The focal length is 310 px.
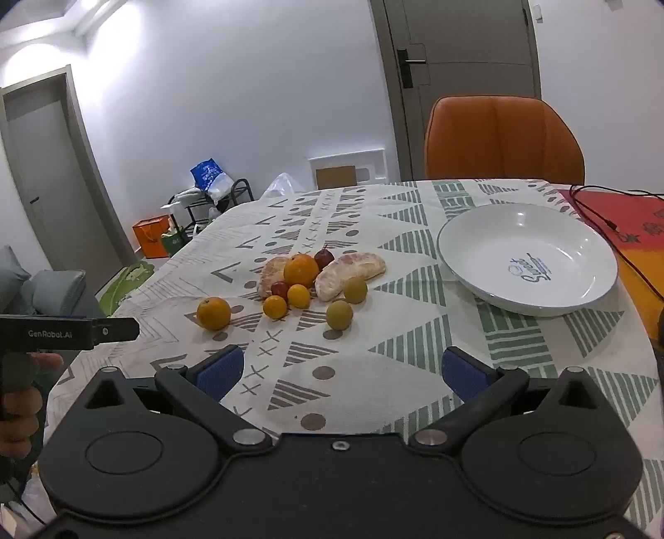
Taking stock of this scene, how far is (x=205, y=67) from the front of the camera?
152.6cm

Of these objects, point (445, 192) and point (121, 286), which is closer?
point (445, 192)

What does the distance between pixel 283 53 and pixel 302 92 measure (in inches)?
11.02

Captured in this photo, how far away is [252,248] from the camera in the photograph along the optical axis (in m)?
0.467

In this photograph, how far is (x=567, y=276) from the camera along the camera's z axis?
270 mm

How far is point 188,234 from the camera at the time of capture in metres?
2.200

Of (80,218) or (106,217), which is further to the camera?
(106,217)

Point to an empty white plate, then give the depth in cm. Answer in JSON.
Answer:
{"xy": [527, 259], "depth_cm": 31.1}

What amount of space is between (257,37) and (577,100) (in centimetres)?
173.4

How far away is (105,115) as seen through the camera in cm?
178.3

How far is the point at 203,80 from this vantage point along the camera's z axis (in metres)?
1.583

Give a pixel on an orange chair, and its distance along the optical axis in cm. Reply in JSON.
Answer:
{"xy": [504, 139], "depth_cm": 71.6}

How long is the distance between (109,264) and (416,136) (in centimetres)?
270.4

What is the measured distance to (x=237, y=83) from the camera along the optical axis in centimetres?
158.2

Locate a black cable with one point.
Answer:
[611, 224]

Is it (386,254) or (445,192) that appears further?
(445,192)

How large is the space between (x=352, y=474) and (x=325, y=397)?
19.1 centimetres

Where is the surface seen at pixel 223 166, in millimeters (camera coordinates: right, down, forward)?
(-809, -739, 1936)

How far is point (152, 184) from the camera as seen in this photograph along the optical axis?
82.72 inches

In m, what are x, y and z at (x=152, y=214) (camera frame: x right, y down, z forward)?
(-1.619, -0.509, 2.273)
